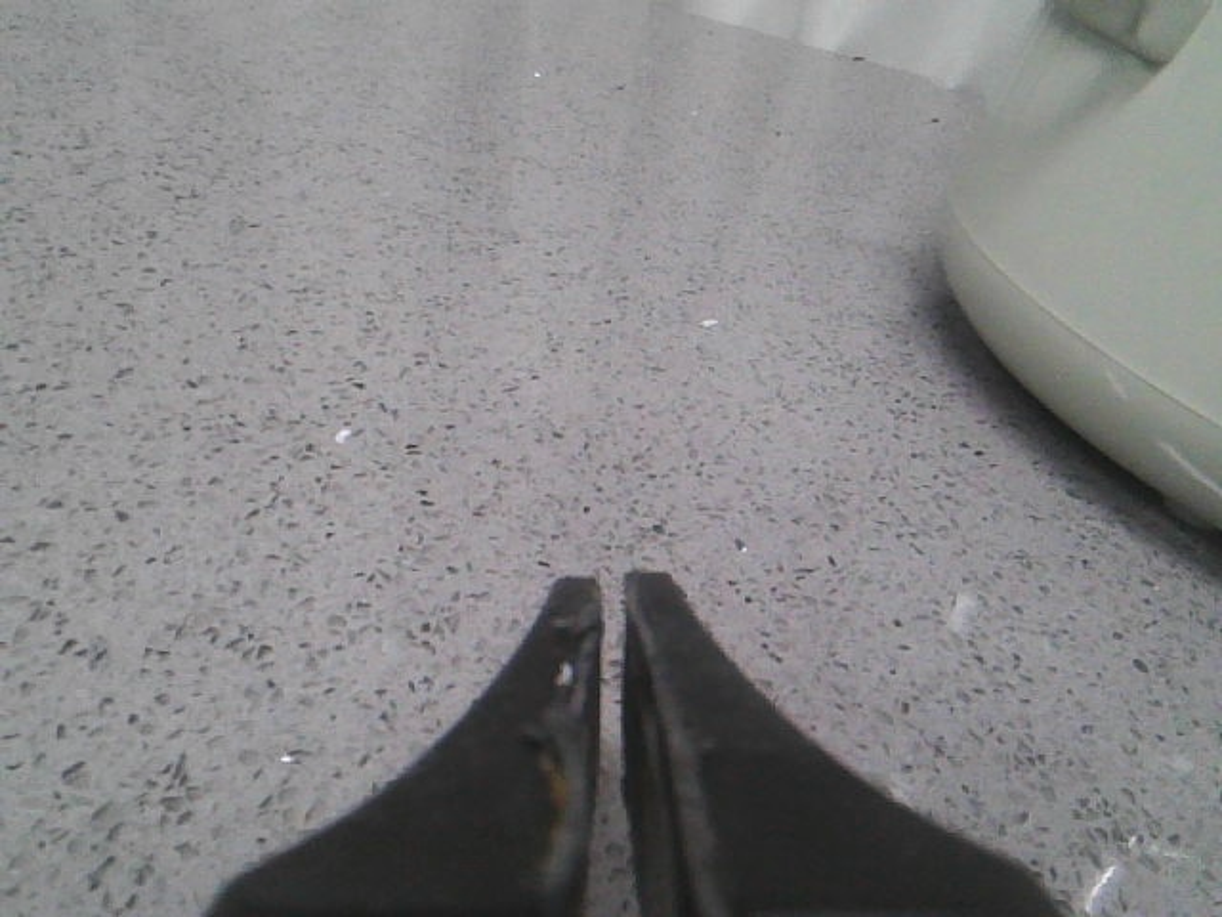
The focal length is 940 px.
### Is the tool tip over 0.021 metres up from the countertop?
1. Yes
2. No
1

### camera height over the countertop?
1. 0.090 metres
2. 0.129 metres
2

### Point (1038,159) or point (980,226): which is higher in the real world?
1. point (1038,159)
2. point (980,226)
1

